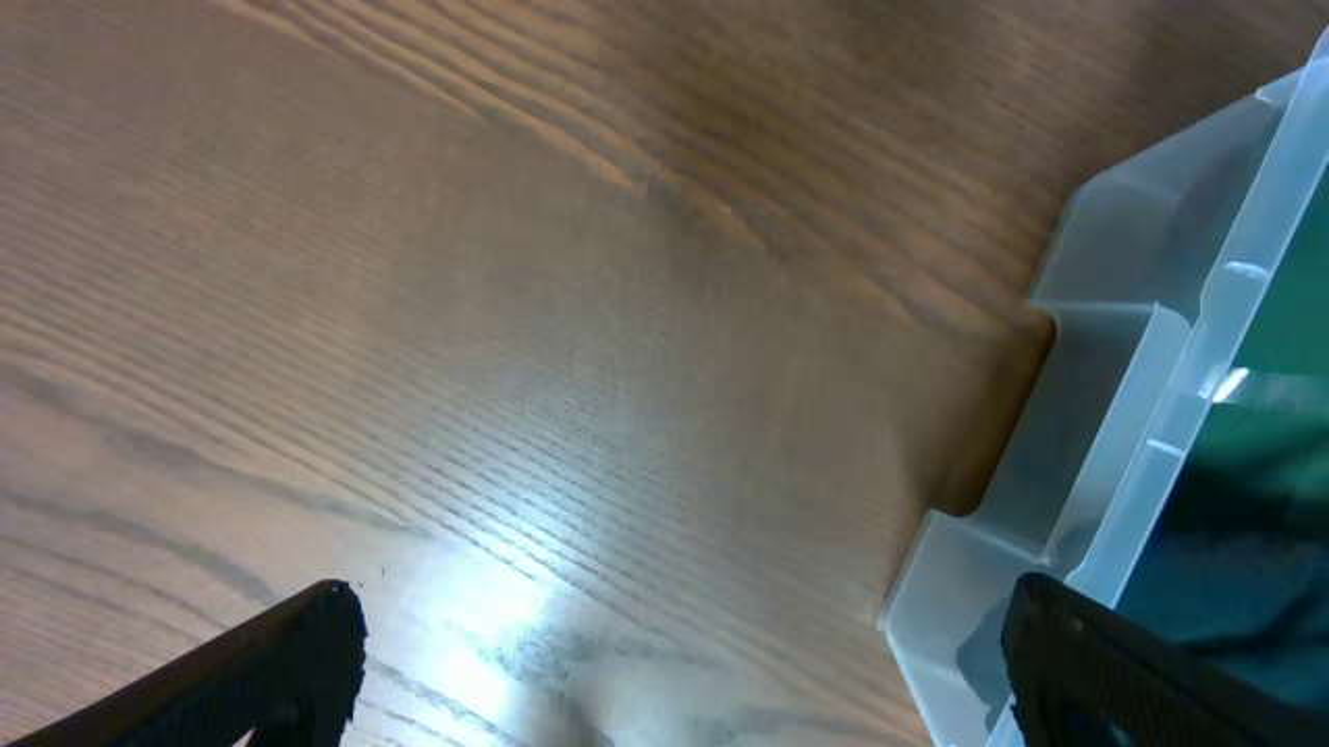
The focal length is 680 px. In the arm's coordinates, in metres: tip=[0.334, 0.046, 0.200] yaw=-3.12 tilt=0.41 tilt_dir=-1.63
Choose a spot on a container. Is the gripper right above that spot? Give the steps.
Container: at (1178, 225)
Going straight down, the gripper lands at: (647, 426)
Gap right in the picture ≈ 0.185 m
Gap up in the picture ≈ 0.082 m
Picture right, in the arm's axes = (cos(yaw), sin(yaw)) = (cos(-3.12), sin(-3.12)) = (-1.000, -0.022)
Picture up, in the arm's axes = (-sin(yaw), cos(yaw)) = (0.022, -1.000)
Move = gap right × picture right + gap up × picture up = 0.185 × (-1.000, -0.022) + 0.082 × (0.022, -1.000) = (-0.183, -0.086) m
Goal = tip + move = (0.334, 0.046) + (-0.183, -0.086) = (0.151, -0.040) m
Distance to move = √((-0.183)² + (-0.086)²) = 0.202 m
Lined up (within 0.02 m)? 0.202 ≥ 0.02, so no
